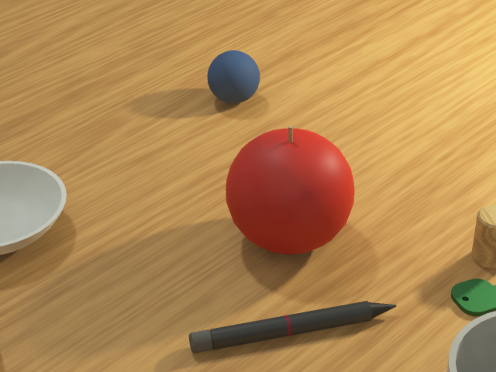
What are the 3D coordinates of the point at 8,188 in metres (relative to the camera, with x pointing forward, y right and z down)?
(0.666, -0.158, 0.002)

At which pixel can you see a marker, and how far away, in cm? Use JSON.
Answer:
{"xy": [285, 325], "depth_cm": 55.7}

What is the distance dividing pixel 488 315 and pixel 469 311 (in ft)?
0.403

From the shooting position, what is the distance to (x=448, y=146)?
2.347ft

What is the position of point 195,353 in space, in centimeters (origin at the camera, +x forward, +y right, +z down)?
(55.2, -2.9, 9.1)

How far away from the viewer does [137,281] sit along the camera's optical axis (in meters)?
0.604

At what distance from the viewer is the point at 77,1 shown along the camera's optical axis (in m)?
0.915

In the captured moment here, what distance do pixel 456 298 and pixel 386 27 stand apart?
34.7cm

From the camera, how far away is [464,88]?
30.71 inches

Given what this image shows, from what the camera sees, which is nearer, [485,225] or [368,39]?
[485,225]

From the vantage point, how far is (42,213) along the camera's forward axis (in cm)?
65.0

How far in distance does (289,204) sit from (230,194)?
0.041 metres

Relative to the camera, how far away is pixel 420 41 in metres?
0.844

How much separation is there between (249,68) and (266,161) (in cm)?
17.7

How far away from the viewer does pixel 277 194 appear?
577 mm

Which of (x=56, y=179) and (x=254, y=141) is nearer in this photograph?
(x=254, y=141)

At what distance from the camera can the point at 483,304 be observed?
57.8cm

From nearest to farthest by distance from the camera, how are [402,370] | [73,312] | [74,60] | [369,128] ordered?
[402,370] → [73,312] → [369,128] → [74,60]
